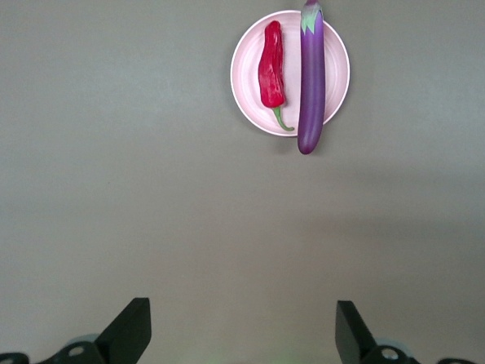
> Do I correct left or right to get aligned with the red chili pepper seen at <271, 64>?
The answer is right.
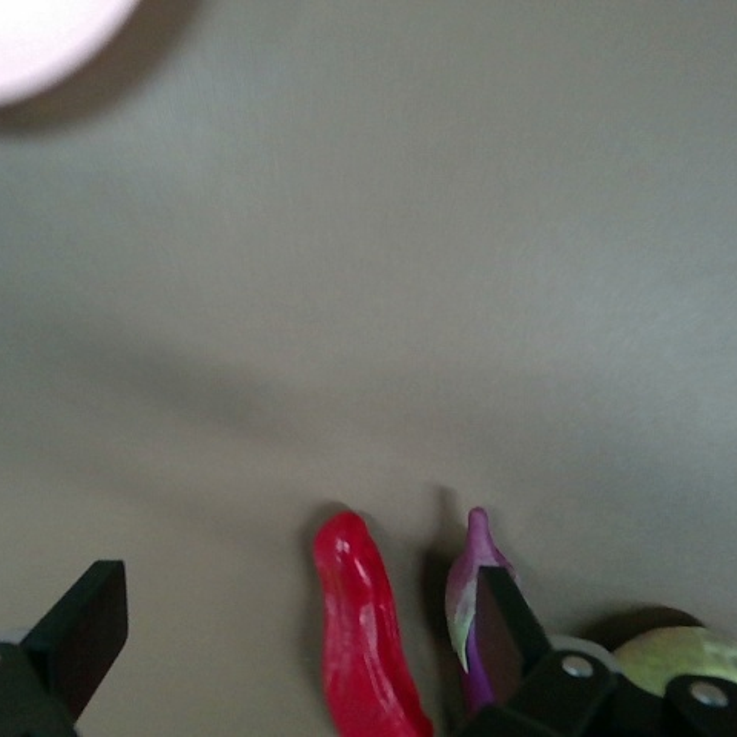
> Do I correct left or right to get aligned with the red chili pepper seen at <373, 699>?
The answer is right.
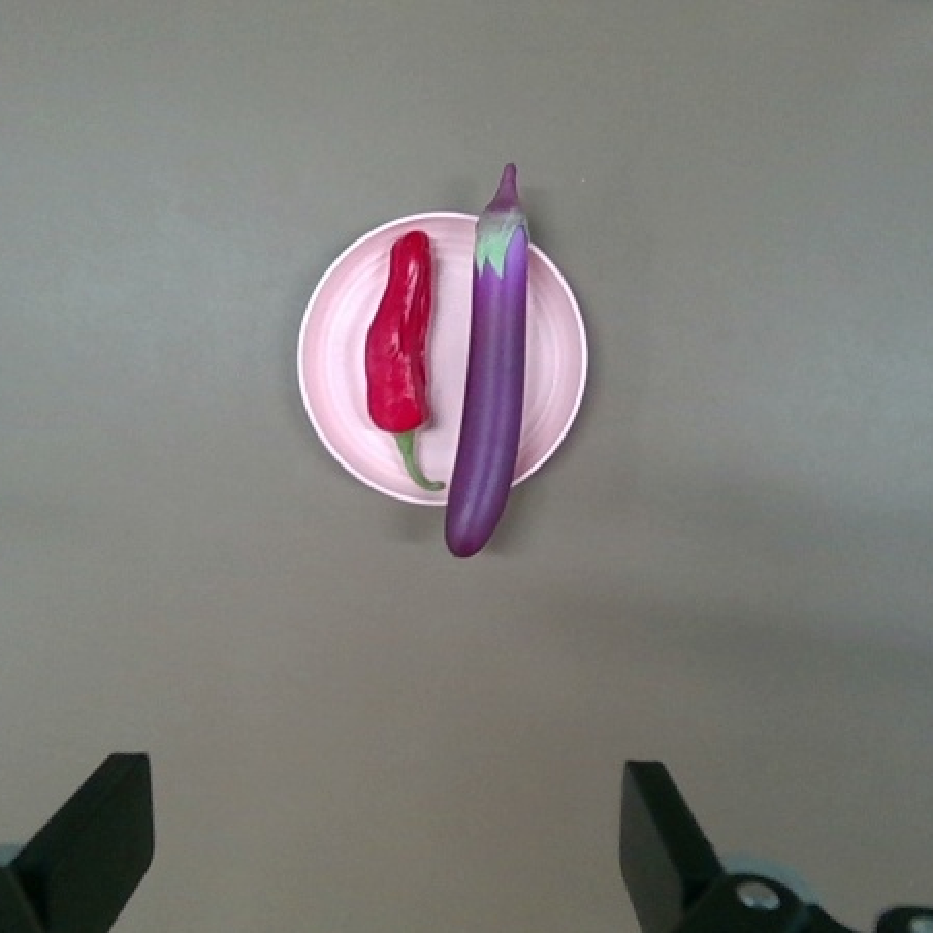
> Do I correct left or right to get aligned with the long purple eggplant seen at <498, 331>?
The answer is right.
